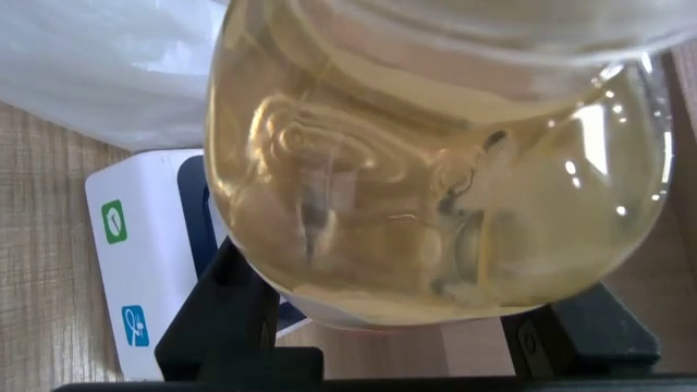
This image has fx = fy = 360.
Between point (351, 346) and point (95, 151), the object deeper in the scene is point (351, 346).
Point (174, 262) has a depth from the camera of 11.8 centimetres.
The depth gap between point (15, 221) and the farther point (468, 362) is 24.2 centimetres.
In this image, the depth of point (80, 212) is roughly 14.4 centimetres.
